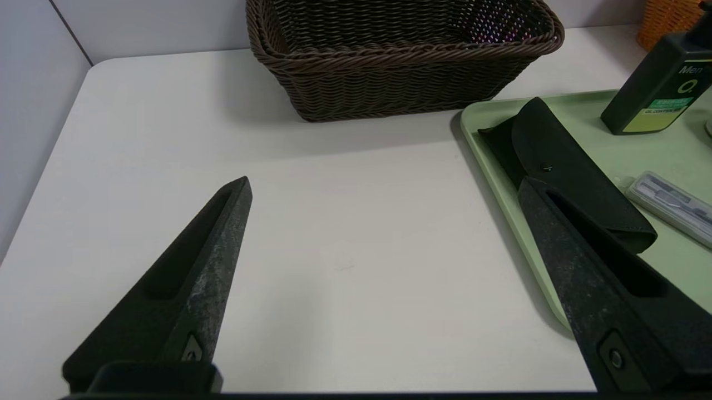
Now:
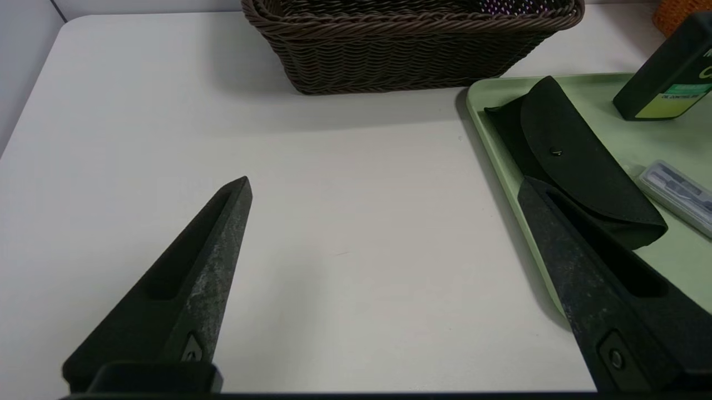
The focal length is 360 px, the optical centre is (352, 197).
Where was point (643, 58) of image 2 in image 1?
[626, 76]
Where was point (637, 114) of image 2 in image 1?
[624, 129]
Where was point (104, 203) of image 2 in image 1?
[126, 227]
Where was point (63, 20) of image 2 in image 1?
[90, 64]
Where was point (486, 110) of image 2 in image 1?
[479, 131]
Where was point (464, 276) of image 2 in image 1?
[464, 287]
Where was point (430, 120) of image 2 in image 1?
[427, 141]
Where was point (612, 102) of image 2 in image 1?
[600, 118]
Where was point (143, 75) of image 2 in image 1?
[160, 110]
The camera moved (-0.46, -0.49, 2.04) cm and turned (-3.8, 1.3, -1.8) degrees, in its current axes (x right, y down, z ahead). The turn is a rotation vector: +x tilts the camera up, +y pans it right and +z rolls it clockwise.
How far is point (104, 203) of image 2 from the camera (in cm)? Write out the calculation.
In image 1: (126, 227)
Lens distortion: small
Corrected for the turn = (126, 227) rotated by (3.8, -1.3, 1.8) degrees = (115, 196)
Shift in x = 115 - 104 = 11 px
Pixels from centre = 115 - 352 = -237 px
Depth = (focal length * move right - pixels from centre * move ahead) / shift = (360 * (-0.46) - (-237) * 2.04) / 11 = (-165.6 - (-483.48)) / 11 = 317.88 / 11 = 28.9 cm
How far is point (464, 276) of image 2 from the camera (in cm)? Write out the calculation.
In image 1: (464, 287)
Lens distortion: small
Corrected for the turn = (464, 287) rotated by (3.8, -1.3, 1.8) degrees = (451, 265)
Shift in x = 451 - 464 = -13 px
Pixels from centre = 451 - 352 = 99 px
Depth = (focal length * move right - pixels from centre * move ahead) / shift = (360 * (-0.46) - 99 * 2.04) / (-13) = (-165.6 - 201.96) / (-13) = -367.56 / (-13) = 28.3 cm
